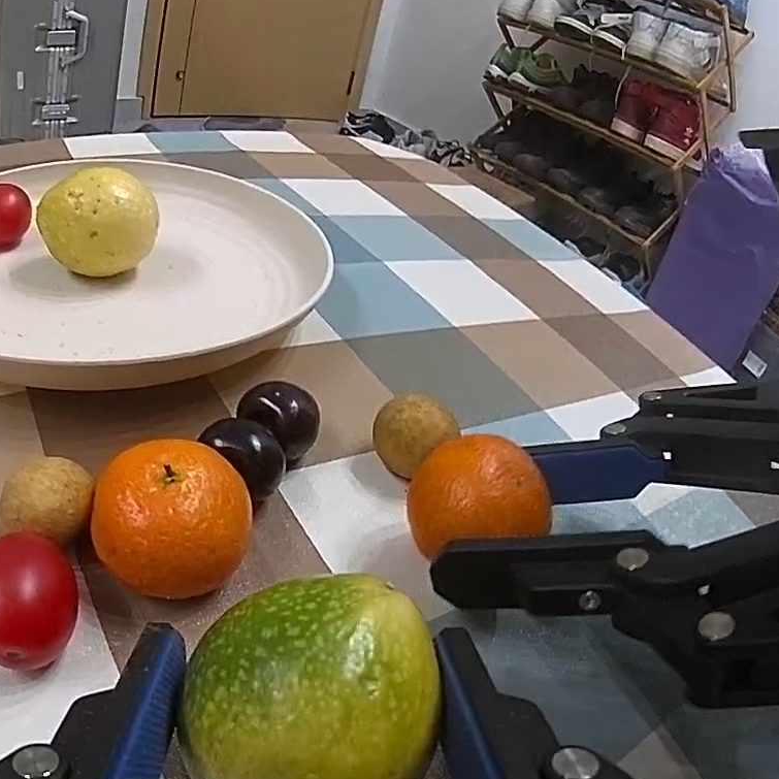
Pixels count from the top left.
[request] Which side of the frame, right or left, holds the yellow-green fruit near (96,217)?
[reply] left
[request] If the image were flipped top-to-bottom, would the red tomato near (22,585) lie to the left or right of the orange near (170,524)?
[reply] left
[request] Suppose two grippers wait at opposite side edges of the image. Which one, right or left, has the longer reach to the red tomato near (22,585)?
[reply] right
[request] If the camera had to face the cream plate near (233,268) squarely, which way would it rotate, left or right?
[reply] left
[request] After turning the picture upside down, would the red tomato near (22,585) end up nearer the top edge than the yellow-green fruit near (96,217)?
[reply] yes
